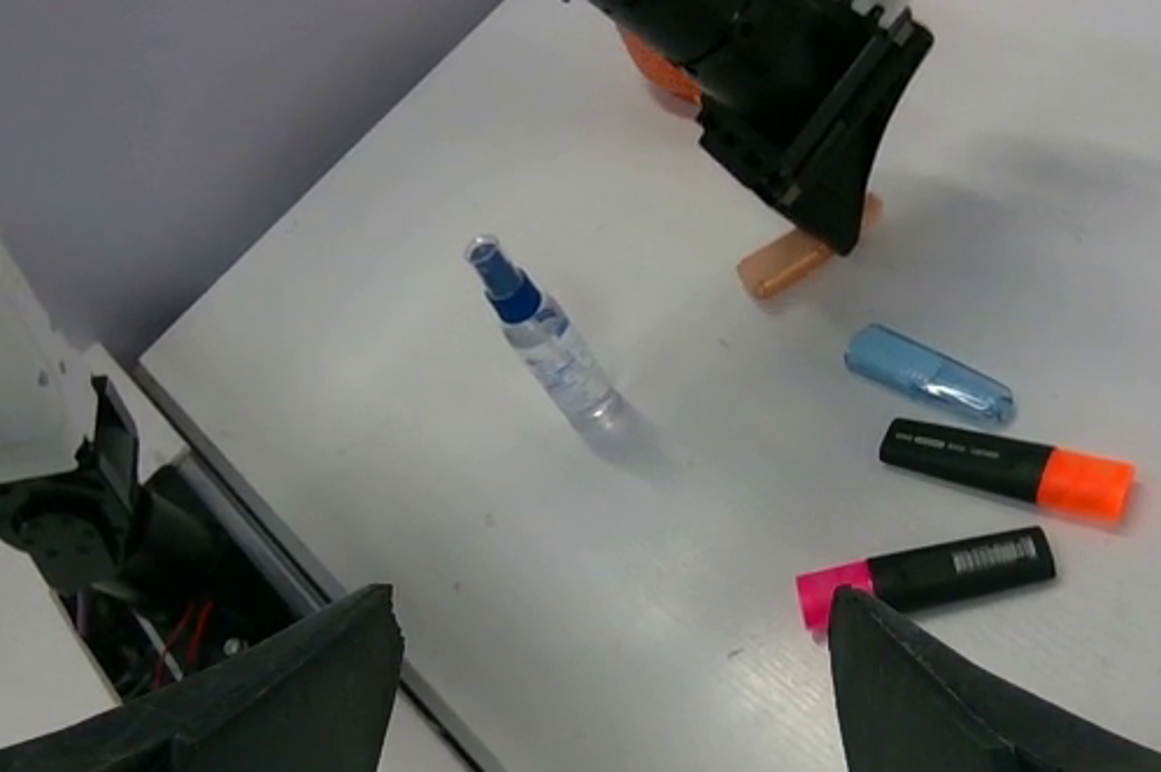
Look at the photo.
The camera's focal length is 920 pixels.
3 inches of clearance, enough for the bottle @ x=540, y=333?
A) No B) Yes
B
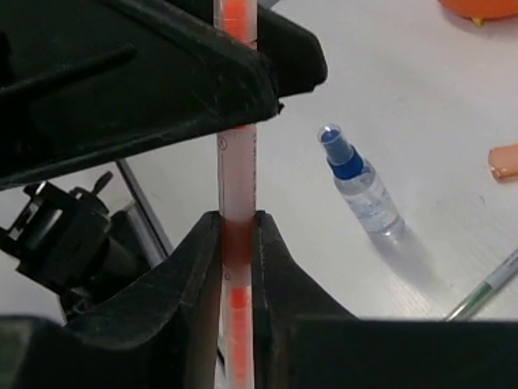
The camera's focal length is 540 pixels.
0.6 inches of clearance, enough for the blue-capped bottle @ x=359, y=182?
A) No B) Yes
A
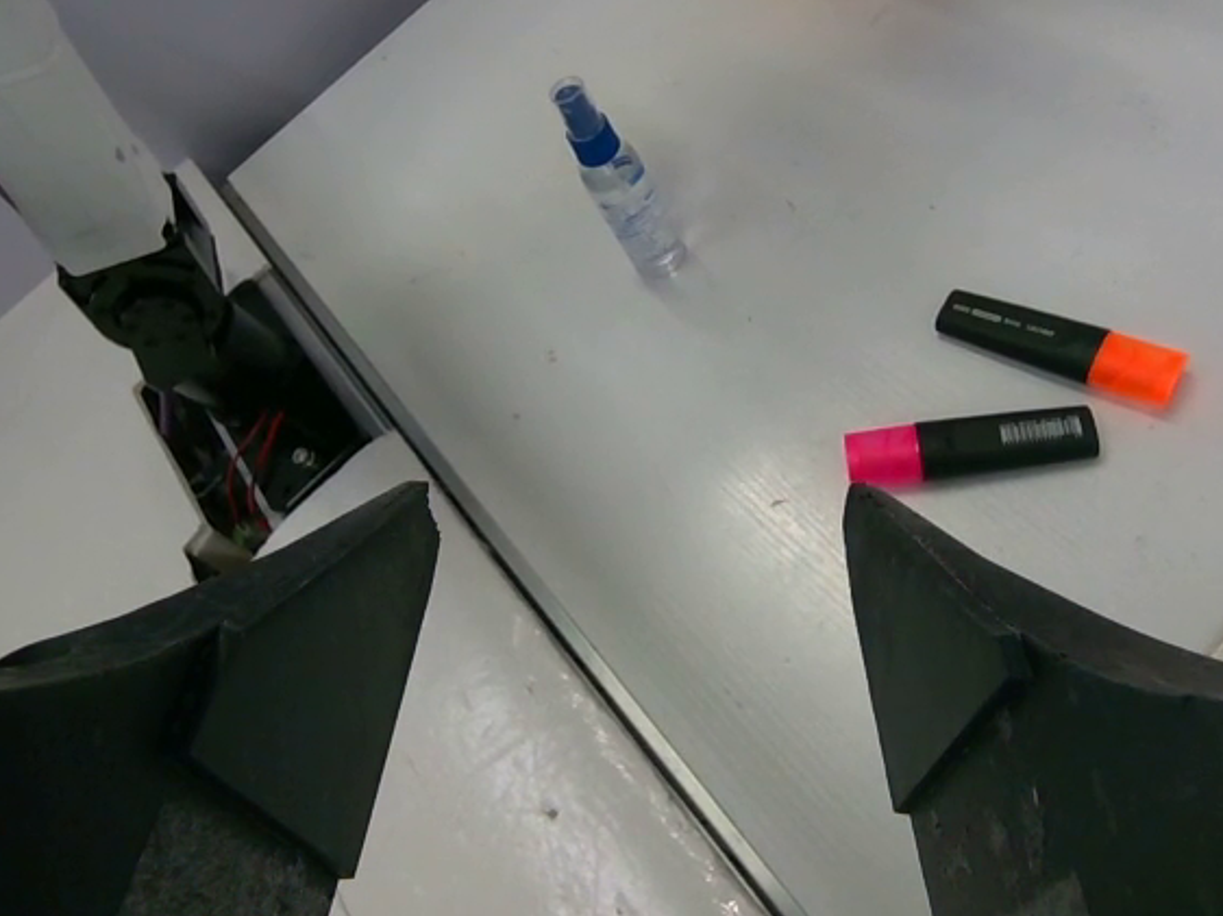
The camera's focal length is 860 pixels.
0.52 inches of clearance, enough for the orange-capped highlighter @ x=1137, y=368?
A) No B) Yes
A
